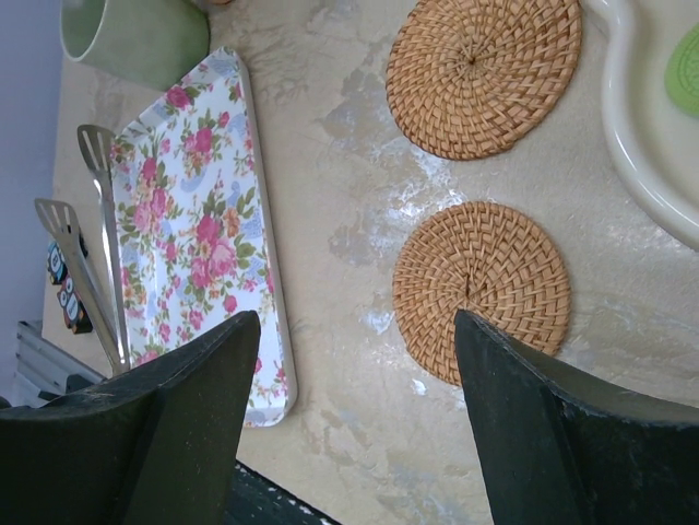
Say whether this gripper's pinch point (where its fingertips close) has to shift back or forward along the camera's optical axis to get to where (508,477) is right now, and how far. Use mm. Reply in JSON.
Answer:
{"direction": "back", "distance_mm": 54}

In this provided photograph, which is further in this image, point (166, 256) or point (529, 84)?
point (166, 256)

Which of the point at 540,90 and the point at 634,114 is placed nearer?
the point at 634,114

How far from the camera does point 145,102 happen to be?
439 millimetres

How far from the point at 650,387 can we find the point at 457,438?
3.90 inches

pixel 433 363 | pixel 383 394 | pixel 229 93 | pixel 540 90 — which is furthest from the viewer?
pixel 229 93

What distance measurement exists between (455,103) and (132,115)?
0.374 metres

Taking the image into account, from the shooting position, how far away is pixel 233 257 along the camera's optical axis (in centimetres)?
34.7

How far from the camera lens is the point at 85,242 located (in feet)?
1.685

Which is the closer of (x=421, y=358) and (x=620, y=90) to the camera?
(x=620, y=90)

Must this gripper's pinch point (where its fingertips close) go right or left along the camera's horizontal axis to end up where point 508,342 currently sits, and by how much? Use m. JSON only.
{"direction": "right", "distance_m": 0.040}

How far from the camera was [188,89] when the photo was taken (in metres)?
0.377

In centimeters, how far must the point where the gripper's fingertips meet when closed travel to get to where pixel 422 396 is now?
12.2

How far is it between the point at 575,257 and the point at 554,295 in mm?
21

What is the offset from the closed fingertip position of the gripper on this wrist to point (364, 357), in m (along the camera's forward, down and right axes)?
(0.126, 0.038, 0.005)

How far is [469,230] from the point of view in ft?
0.755

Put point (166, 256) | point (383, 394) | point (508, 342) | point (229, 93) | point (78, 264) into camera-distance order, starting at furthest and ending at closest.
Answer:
point (78, 264)
point (166, 256)
point (229, 93)
point (383, 394)
point (508, 342)

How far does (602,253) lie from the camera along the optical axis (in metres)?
0.198

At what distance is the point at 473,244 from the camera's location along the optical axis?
230 mm

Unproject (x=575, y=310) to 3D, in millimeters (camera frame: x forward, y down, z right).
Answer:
(204, 19, 104)

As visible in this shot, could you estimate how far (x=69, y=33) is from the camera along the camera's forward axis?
1.161 feet

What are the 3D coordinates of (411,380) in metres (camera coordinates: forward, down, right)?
(0.256, 0.066, 0.031)

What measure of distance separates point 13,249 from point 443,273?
0.651m

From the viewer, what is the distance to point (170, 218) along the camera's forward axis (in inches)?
15.82

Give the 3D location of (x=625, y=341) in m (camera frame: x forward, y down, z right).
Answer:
(0.192, 0.033, 0.120)

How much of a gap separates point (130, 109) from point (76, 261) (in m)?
0.183

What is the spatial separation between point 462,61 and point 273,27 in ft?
0.565
